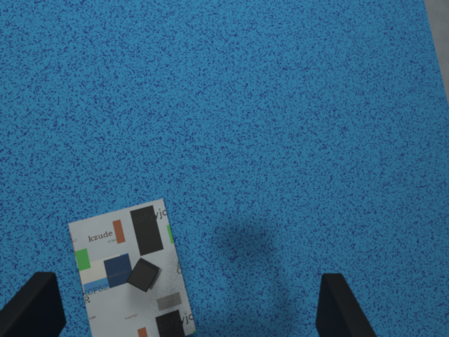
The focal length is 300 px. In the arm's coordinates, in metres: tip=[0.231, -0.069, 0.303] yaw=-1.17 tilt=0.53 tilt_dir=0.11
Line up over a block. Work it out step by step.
Block: pixel (142, 274)
Going straight down, the gripper lands at: (179, 238)
Gap right in the picture ≈ -0.041 m
Gap up in the picture ≈ -0.039 m
Picture right, in the arm's axes = (cos(yaw), sin(yaw)) = (cos(-1.17), sin(-1.17)) = (0.390, -0.921)
Picture up, in the arm's axes = (-sin(yaw), cos(yaw)) = (0.921, 0.390)
Move = gap right · picture right + gap up · picture up = -0.041 · (0.390, -0.921) + (-0.039) · (0.921, 0.390) = (-0.052, 0.023) m
Target = tip + move = (0.231, -0.069) + (-0.052, 0.023) = (0.179, -0.046) m
Distance to move = √((-0.052)² + 0.023²) = 0.057 m
Lined up to begin with (within 0.02 m)? 0.057 ≥ 0.02, so no
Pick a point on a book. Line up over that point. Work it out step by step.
Book: pixel (112, 264)
Going straight down, the gripper lands at: (179, 238)
Gap right in the picture ≈ -0.081 m
Gap up in the picture ≈ -0.030 m
Picture right, in the arm's axes = (cos(yaw), sin(yaw)) = (cos(-1.17), sin(-1.17)) = (0.390, -0.921)
Picture up, in the arm's axes = (-sin(yaw), cos(yaw)) = (0.921, 0.390)
Move = gap right · picture right + gap up · picture up = -0.081 · (0.390, -0.921) + (-0.030) · (0.921, 0.390) = (-0.059, 0.063) m
Target = tip + move = (0.231, -0.069) + (-0.059, 0.063) = (0.172, -0.006) m
Distance to move = √((-0.059)² + 0.063²) = 0.086 m
Lined up to begin with (within 0.02 m)? 0.086 ≥ 0.02, so no
